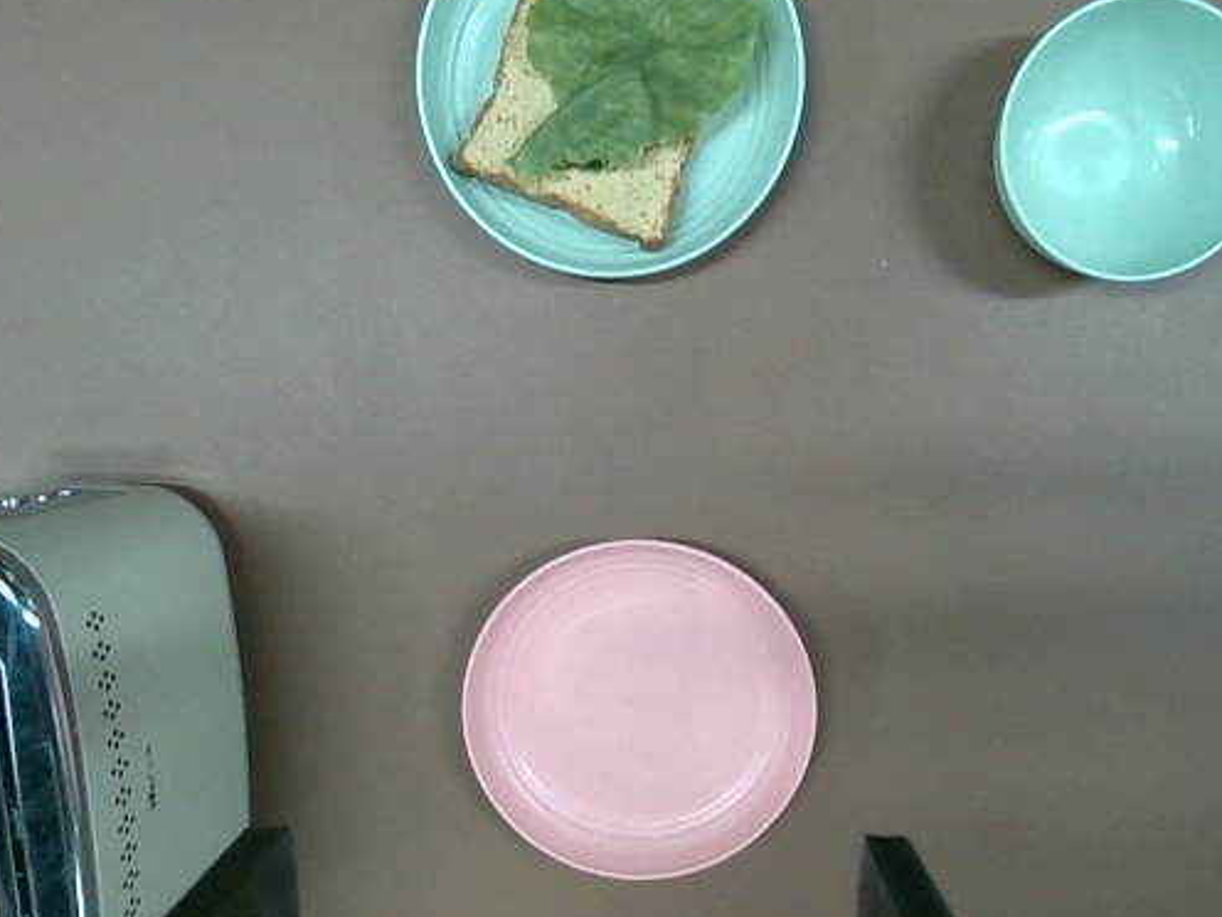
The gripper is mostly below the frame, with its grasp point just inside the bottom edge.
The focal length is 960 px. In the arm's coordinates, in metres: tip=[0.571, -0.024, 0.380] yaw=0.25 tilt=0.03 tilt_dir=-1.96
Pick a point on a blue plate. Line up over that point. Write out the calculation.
Blue plate: pixel (745, 146)
Where the gripper would land: (633, 564)
Gap right in the image ≈ 0.063 m
Gap up in the image ≈ 0.223 m
Image right, in the arm's axes = (cos(yaw), sin(yaw)) = (cos(0.25), sin(0.25)) = (0.969, 0.247)
Image up, in the arm's axes = (-sin(yaw), cos(yaw)) = (-0.247, 0.969)
Move = gap right * image right + gap up * image up = 0.063 * (0.969, 0.247) + 0.223 * (-0.247, 0.969) = (0.006, 0.232) m
Goal = tip + move = (0.571, -0.024) + (0.006, 0.232) = (0.577, 0.208) m
Distance to move = sqrt(0.006^2 + 0.232^2) = 0.232 m
Already lined up (within 0.02 m)? 0.232 >= 0.02, so no
